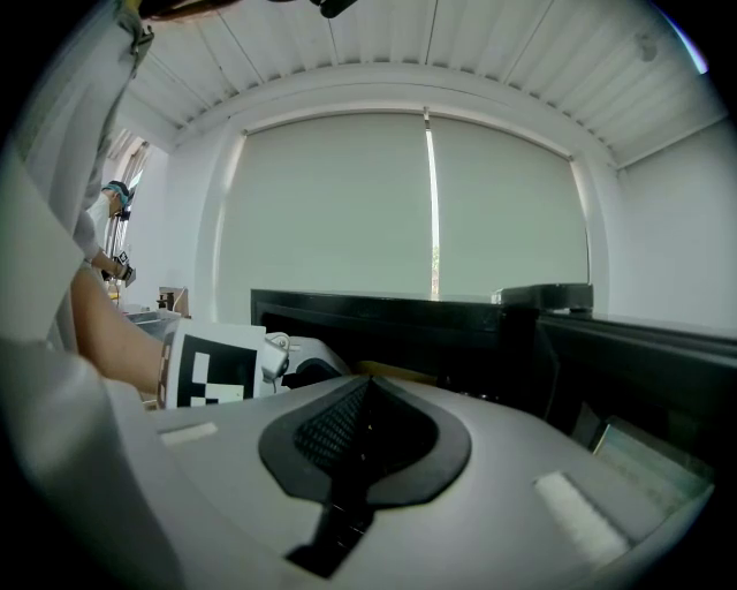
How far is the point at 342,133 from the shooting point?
3.665 feet

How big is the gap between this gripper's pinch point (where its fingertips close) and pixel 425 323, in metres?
0.064

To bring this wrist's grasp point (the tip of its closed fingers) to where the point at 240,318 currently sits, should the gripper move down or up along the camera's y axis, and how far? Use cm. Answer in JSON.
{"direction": "down", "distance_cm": 18.4}

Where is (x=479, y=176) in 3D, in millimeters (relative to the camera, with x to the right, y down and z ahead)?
(834, -861, 1054)

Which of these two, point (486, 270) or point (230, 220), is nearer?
point (486, 270)

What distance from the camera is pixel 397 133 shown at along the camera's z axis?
3.566 feet

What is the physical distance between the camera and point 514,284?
1.065 meters

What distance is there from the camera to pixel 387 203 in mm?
1112

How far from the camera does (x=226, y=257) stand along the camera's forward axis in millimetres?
1223

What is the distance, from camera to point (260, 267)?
1.196 metres

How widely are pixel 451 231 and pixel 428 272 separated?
0.334 m

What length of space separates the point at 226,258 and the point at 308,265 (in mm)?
803

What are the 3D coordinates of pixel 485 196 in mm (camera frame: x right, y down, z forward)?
(855, -693, 1057)

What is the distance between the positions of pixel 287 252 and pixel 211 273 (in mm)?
782

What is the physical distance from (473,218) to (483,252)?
25.4cm

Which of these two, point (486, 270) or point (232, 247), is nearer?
point (486, 270)

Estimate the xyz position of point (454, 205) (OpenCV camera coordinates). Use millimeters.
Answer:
(591, -591, 1079)

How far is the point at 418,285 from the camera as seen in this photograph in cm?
111.6

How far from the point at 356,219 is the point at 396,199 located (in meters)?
0.310

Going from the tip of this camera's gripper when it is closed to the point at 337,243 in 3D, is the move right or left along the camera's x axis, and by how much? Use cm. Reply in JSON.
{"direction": "left", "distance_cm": 21.1}

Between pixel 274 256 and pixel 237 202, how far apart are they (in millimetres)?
682

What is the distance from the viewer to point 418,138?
1077mm

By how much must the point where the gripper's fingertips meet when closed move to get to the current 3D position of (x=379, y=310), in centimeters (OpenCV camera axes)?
(1.5, -3.5, 4.5)

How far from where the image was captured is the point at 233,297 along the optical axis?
4.021 ft
